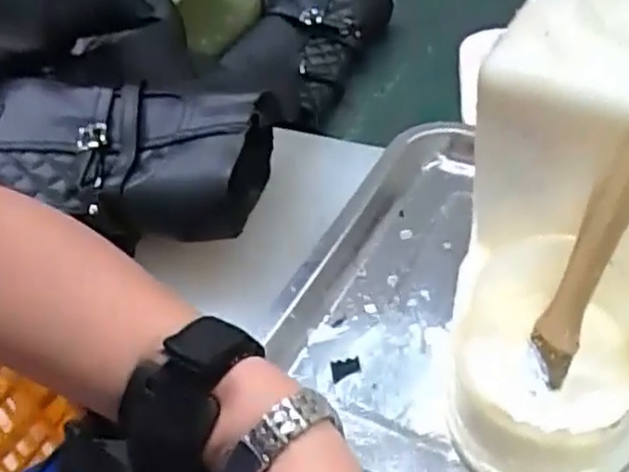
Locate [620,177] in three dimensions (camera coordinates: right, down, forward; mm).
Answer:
(122, -23, 287)

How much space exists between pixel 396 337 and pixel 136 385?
186 mm

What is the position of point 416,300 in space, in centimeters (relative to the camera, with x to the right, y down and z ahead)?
(6.1, 3.9, 43.7)

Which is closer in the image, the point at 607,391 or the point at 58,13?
the point at 607,391

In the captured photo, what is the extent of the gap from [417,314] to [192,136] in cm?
17.4

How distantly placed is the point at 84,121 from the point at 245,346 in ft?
0.834

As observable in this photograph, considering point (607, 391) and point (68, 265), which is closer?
point (68, 265)

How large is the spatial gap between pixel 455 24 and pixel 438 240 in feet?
1.337

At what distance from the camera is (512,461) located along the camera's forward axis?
329 mm

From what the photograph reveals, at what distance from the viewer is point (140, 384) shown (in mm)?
270

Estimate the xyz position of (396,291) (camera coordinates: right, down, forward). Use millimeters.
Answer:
(50, 34, 443)

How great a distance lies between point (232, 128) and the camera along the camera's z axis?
435mm

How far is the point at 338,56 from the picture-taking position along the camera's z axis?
0.691 m

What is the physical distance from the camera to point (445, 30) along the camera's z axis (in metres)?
0.797

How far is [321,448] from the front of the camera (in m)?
0.250

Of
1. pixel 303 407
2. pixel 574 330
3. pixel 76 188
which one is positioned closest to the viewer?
pixel 303 407

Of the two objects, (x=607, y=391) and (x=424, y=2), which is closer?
(x=607, y=391)

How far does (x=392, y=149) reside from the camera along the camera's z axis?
0.524 meters

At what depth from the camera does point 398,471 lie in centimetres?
36.4

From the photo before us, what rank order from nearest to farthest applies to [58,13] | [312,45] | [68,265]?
1. [68,265]
2. [58,13]
3. [312,45]

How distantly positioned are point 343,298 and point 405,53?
0.416 m

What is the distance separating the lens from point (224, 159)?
1.432 ft

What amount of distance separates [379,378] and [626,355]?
0.129m
